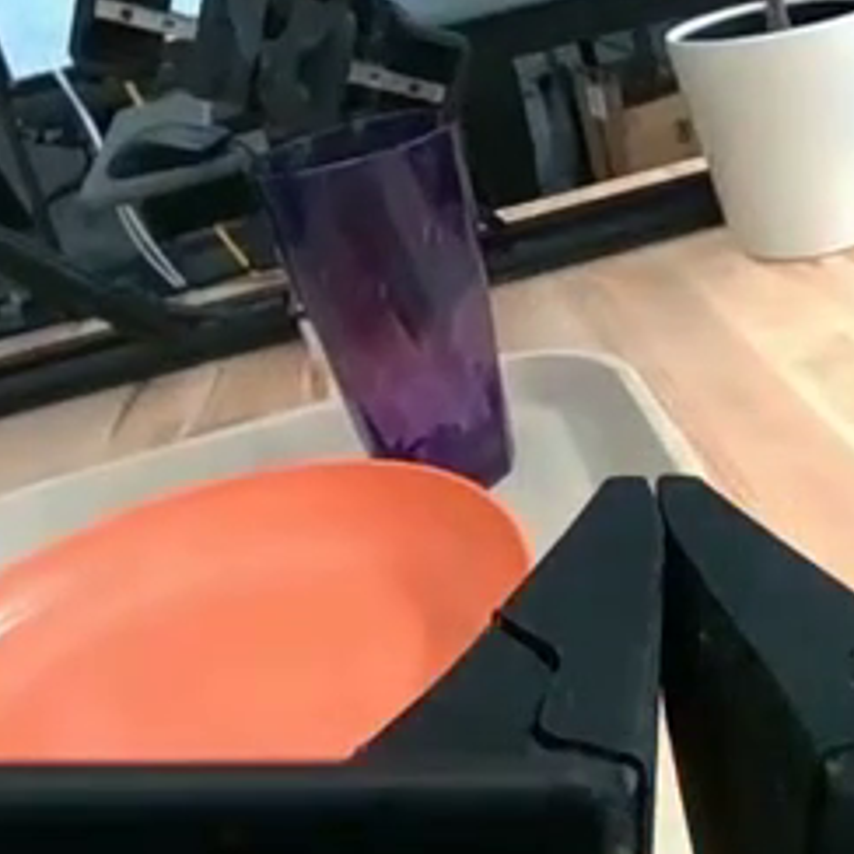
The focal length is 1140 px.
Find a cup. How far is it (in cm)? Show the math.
Pixel: (369, 197)
Edge pixels: (317, 328), (484, 288)
Size in pixels = √((484 − 317)² + (328 − 288)²) = 172 px
Actual size ≈ 7.4 cm
Depth = focal length × actual size ÷ size in pixels = 1140 × 7.4 ÷ 172 = 49.0 cm
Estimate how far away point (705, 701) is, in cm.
8.4
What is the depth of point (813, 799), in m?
0.06
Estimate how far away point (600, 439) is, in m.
0.52
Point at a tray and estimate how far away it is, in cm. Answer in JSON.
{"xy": [593, 432], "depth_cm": 52.7}
